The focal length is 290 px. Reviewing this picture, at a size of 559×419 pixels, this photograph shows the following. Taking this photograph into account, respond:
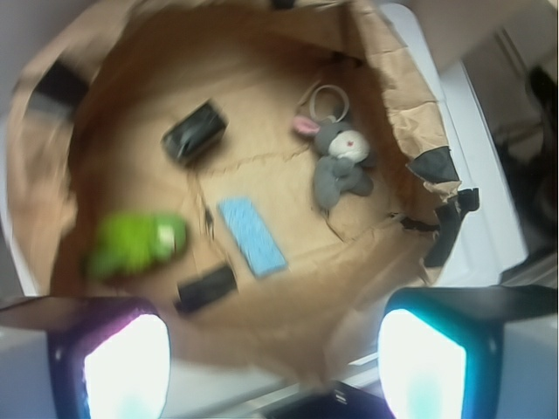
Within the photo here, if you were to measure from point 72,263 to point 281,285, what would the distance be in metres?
0.150

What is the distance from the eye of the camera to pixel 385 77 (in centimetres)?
14.9

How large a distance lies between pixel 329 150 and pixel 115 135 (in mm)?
177

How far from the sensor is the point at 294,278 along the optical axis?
24.2 cm

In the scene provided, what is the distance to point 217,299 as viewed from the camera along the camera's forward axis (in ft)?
0.775

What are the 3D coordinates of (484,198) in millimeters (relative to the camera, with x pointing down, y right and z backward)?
(-14, 203, -256)

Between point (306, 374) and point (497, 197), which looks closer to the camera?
point (306, 374)

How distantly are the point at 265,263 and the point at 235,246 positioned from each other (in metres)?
0.031

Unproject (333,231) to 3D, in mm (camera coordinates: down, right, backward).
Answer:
(16, 58, -249)

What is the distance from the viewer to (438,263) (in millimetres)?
135

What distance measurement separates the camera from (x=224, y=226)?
24.1cm

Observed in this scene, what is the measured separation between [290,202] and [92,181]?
6.63 inches

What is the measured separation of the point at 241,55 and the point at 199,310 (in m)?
0.216

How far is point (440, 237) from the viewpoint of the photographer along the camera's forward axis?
0.137 metres

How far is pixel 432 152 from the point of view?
0.486 feet

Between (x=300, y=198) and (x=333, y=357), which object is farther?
(x=300, y=198)

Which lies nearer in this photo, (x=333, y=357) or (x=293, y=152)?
(x=333, y=357)

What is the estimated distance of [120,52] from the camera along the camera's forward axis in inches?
7.20

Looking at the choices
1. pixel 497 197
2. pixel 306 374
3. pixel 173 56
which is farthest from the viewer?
pixel 497 197

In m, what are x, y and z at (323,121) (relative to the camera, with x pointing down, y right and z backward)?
(-0.075, 0.047, -0.233)

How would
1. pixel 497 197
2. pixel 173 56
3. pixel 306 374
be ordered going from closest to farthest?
pixel 306 374 → pixel 173 56 → pixel 497 197

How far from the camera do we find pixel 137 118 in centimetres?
23.9

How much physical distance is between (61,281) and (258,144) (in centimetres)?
17.4
